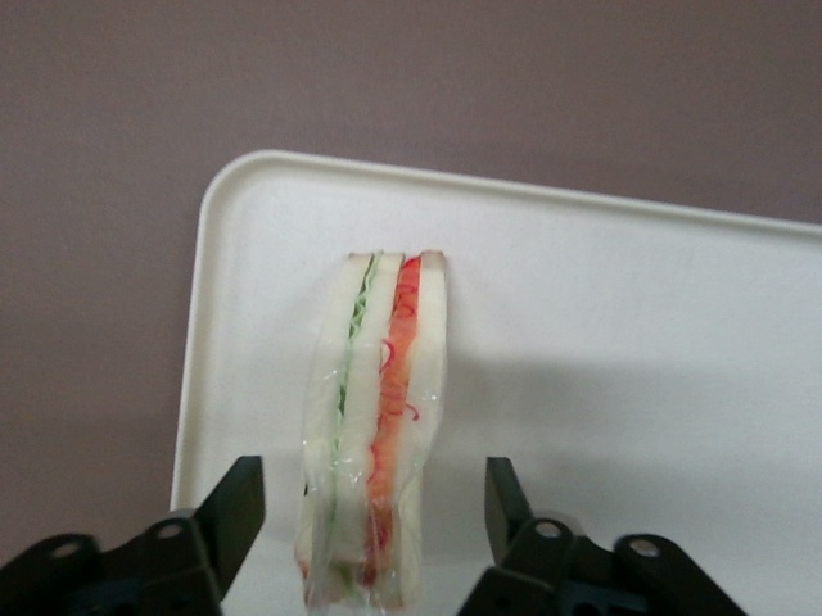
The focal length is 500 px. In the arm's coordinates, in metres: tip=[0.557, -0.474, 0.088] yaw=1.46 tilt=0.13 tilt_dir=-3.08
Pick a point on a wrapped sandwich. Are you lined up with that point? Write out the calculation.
Wrapped sandwich: at (378, 412)
Spot straight below the gripper: (377, 474)
Error right in the picture ≈ 0.000 m
Error up in the picture ≈ 0.019 m
Picture right, in the arm's axes = (cos(yaw), sin(yaw)) = (cos(1.46), sin(1.46)) = (0.111, 0.994)
Picture up, in the arm's axes = (-sin(yaw), cos(yaw)) = (-0.994, 0.111)
Move = error right * picture right + error up * picture up = 0.000 * (0.111, 0.994) + 0.019 * (-0.994, 0.111) = (-0.019, 0.002) m
Goal = tip + move = (0.557, -0.474) + (-0.019, 0.002) = (0.538, -0.472) m
Distance to move = sqrt((-0.019)^2 + 0.002^2) = 0.019 m
Lined up (within 0.02 m)? 0.019 < 0.02, so yes
